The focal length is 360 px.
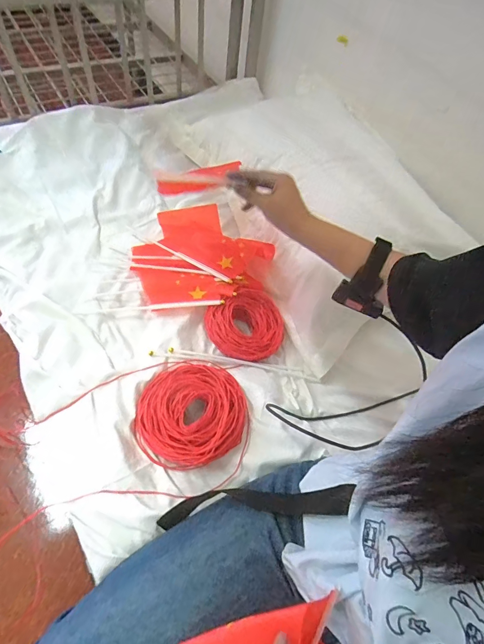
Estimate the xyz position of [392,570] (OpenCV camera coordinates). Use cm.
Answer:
(10.6, 17.5, 25.3)

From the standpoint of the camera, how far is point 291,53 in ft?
3.310

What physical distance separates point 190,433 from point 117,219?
1.683ft

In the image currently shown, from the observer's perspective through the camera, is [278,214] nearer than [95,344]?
Yes

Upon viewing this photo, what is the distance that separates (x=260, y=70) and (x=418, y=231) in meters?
0.808

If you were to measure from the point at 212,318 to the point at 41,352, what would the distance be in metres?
0.290

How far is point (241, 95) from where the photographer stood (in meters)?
1.196

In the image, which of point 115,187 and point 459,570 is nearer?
point 459,570

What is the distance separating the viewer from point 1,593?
81.5 centimetres

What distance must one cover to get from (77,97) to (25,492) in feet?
3.704

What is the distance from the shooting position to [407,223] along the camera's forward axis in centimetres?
66.9

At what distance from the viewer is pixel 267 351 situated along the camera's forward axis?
2.119 feet

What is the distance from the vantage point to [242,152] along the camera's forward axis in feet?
2.656

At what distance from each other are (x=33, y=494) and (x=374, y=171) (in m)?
1.077

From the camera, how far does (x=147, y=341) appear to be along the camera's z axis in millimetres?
641

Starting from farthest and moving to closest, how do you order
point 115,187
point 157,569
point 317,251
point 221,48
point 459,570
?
point 221,48 > point 115,187 > point 317,251 > point 157,569 > point 459,570

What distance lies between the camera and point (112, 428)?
55.4cm

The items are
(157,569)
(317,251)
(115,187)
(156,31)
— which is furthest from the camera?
(156,31)

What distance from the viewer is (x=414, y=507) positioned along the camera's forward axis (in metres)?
0.239

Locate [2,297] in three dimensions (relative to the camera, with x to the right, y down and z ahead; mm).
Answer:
(-454, -47, 682)

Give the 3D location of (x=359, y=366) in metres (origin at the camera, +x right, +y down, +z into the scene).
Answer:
(0.229, 0.086, 0.699)

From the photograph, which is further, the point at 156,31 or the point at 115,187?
the point at 156,31

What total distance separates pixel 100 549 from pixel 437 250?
72.9 centimetres
